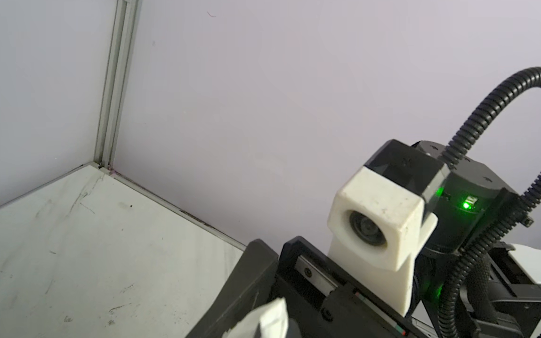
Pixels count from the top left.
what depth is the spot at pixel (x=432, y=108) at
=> Around 0.555 meters.
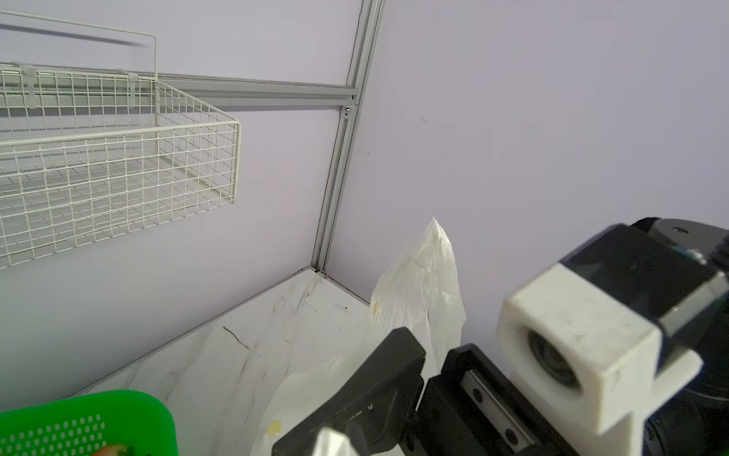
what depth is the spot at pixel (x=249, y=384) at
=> Around 0.564 meters.
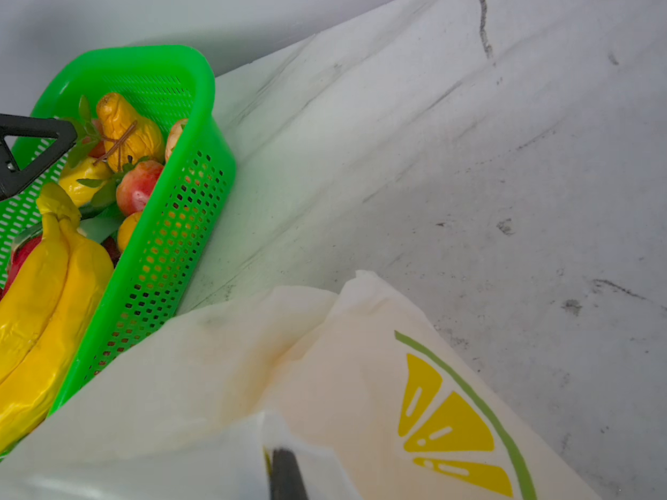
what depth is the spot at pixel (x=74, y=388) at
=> Around 0.205 meters.
